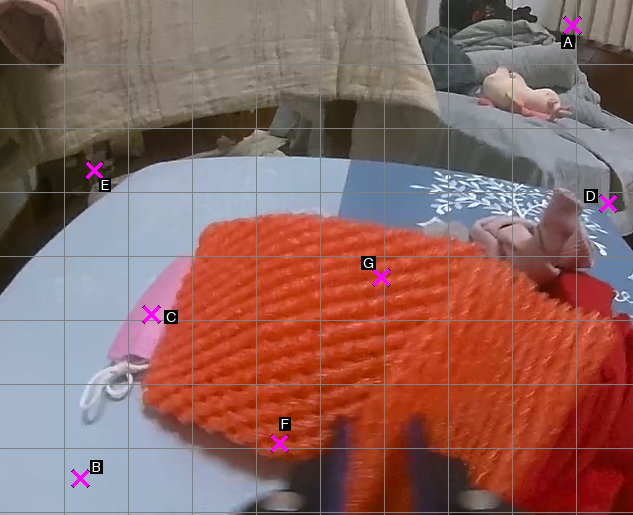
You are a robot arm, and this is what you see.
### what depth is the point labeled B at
about 12.9 centimetres

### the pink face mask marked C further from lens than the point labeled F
yes

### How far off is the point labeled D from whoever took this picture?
about 90.3 centimetres

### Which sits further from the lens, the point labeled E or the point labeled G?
the point labeled E

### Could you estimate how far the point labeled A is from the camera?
about 213.5 centimetres

